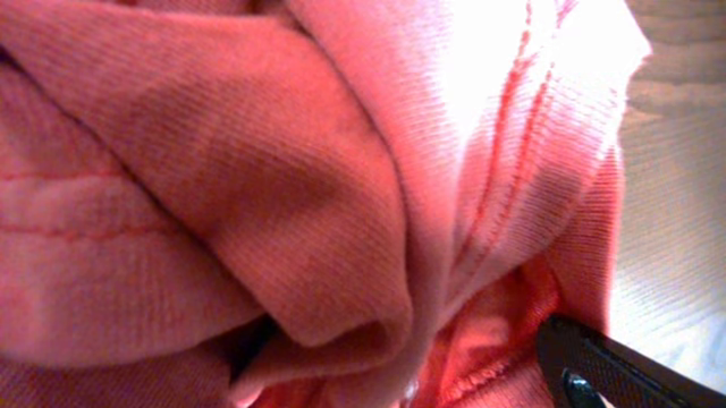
Prompt: Relative to the gripper, where exactly is the cloth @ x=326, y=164: left/right, above/below, ahead/behind?
A. left: 0.5 cm; up: 5.3 cm; back: 1.7 cm
B. left: 0.5 cm; down: 5.3 cm; back: 1.7 cm
Response: A

